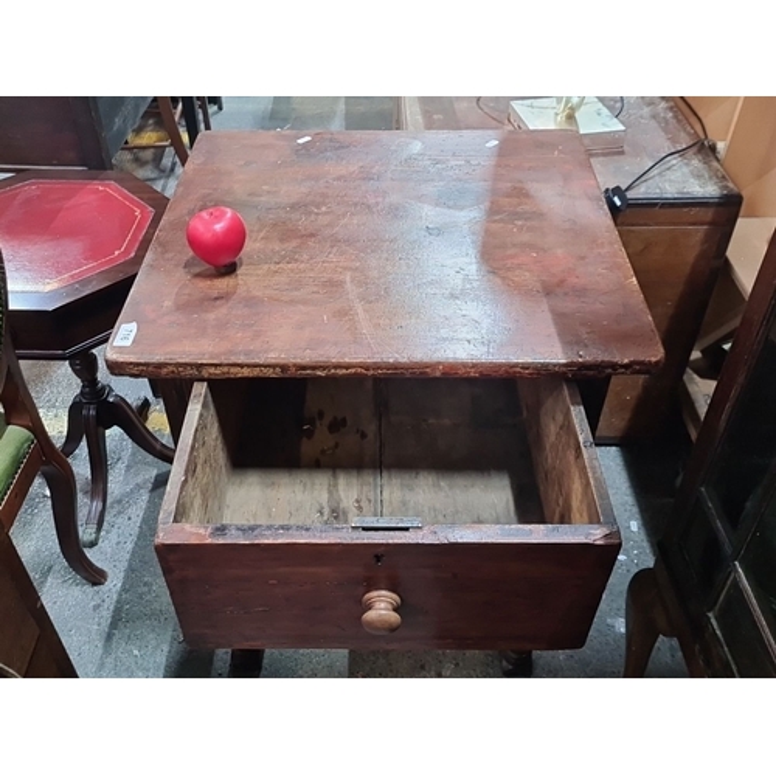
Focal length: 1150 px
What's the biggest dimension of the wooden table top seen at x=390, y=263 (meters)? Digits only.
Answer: 0.53
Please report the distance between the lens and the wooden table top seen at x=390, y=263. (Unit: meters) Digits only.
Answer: 1.30
